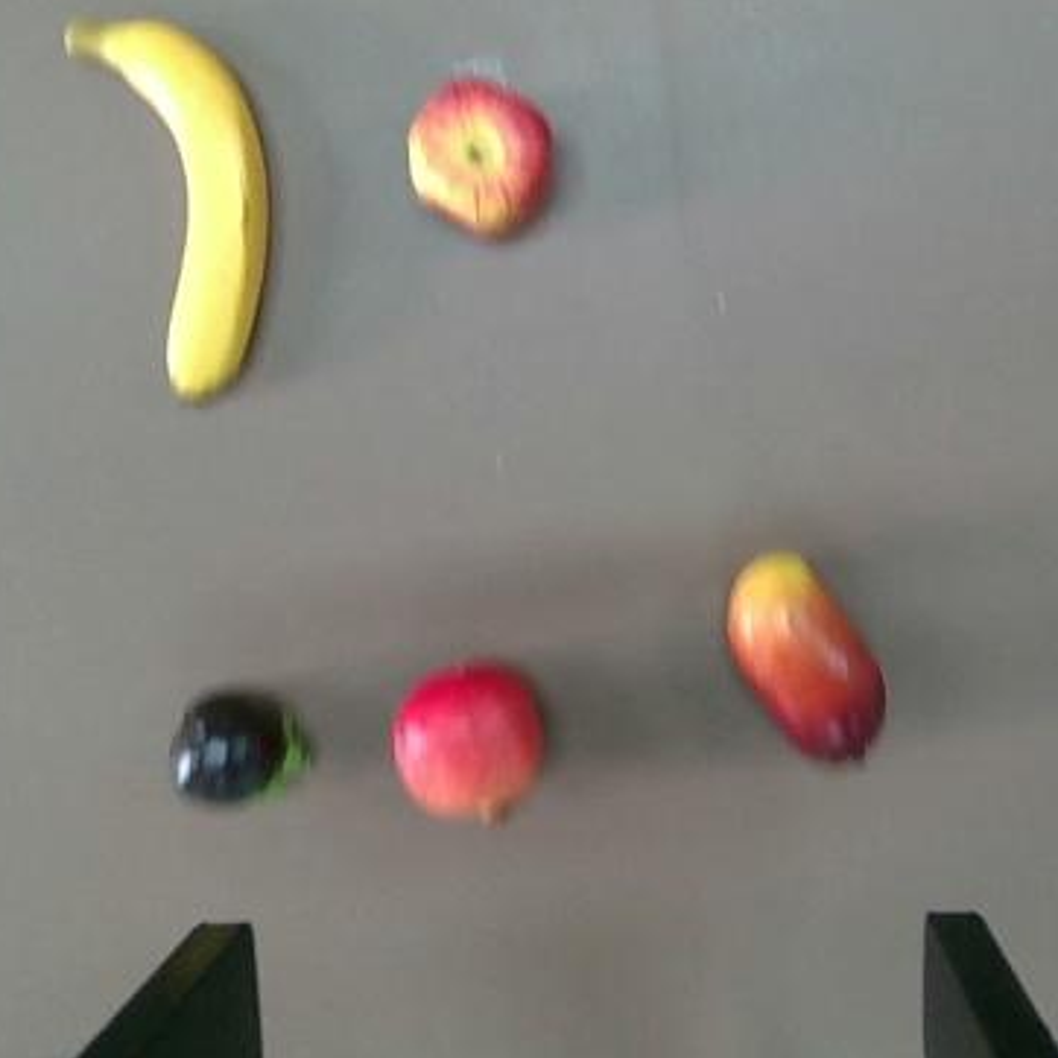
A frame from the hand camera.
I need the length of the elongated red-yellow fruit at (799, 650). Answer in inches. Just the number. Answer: 4.5
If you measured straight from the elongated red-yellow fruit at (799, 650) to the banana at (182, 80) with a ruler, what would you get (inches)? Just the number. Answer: 16.4
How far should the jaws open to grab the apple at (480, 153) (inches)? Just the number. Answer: 2.7
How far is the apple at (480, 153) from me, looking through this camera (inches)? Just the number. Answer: 21.0
